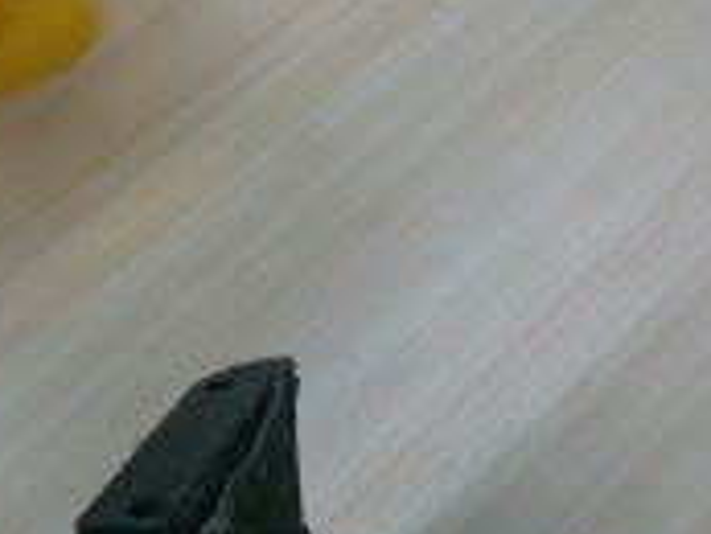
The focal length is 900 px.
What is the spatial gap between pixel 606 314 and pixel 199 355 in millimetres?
67

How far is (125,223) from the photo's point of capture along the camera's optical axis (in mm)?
158

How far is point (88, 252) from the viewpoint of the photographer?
15.6 centimetres

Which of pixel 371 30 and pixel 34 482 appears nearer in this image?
pixel 34 482

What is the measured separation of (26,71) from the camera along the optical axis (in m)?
0.178

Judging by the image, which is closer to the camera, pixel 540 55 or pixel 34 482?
pixel 34 482

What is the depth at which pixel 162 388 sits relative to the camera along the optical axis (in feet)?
0.483

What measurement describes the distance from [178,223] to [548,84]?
0.226ft

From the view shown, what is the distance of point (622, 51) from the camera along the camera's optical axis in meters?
0.162

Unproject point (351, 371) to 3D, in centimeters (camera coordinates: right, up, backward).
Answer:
(0.0, -1.7, -14.3)

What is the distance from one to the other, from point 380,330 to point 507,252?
26mm

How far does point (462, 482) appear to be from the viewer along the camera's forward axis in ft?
0.435

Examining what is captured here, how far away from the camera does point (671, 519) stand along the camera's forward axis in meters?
0.129

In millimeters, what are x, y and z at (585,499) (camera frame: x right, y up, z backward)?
(35, -35, -130)

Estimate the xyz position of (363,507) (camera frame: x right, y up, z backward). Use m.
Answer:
(0.001, -0.036, -0.133)

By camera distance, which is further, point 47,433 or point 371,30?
point 371,30

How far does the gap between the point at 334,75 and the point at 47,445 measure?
79 millimetres

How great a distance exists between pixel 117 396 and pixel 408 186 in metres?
0.058

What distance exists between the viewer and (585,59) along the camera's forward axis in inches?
6.38

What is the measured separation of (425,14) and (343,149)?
0.105ft

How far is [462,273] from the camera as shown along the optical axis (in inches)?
5.78
